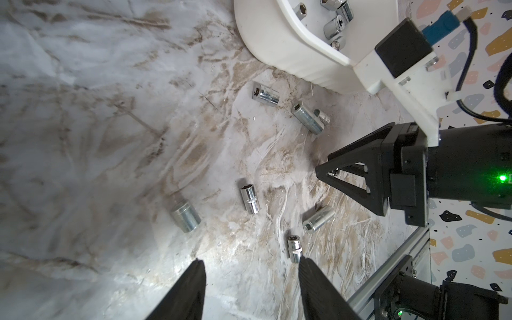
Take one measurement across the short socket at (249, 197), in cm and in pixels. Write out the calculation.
True size ≈ 2.7 cm
Opposite edges: (246, 185), (254, 213)
Size in the image = sqrt((254 - 246)^2 + (213 - 185)^2) = 29 px
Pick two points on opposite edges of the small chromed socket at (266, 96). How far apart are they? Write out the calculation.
True size ≈ 2.9 cm
Opposite edges: (252, 90), (278, 101)
Size in the image = sqrt((278 - 252)^2 + (101 - 90)^2) = 28 px
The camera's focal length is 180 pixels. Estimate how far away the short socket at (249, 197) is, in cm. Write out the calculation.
Distance = focal length * true size / size in the image = 180 * 2.7 / 29 = 16.8 cm
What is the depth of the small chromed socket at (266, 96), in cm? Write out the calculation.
Distance = focal length * true size / size in the image = 180 * 2.9 / 28 = 18.6 cm
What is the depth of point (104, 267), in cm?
11.7
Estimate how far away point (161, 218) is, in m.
0.136
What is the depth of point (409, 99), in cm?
14.8
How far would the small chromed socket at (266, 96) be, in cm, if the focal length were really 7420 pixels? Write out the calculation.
Distance = focal length * true size / size in the image = 7420 * 2.9 / 28 = 768.5 cm
